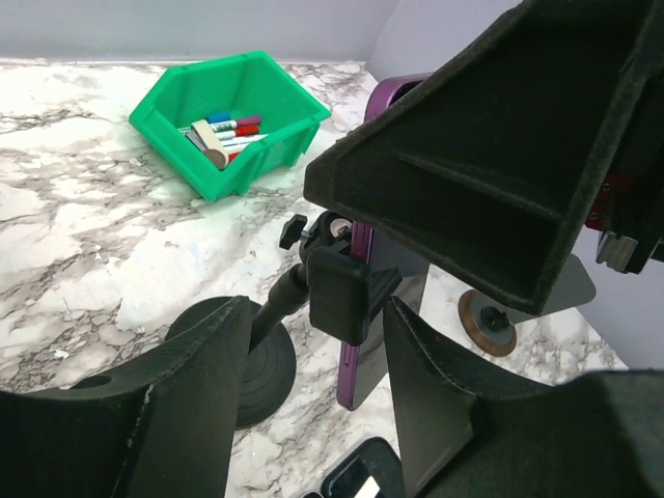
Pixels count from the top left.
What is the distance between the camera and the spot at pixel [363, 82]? 751 mm
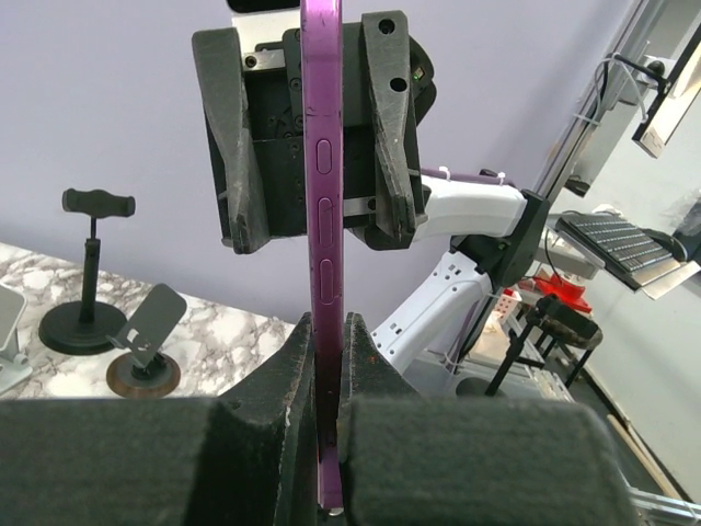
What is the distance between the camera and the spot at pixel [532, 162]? 726 mm
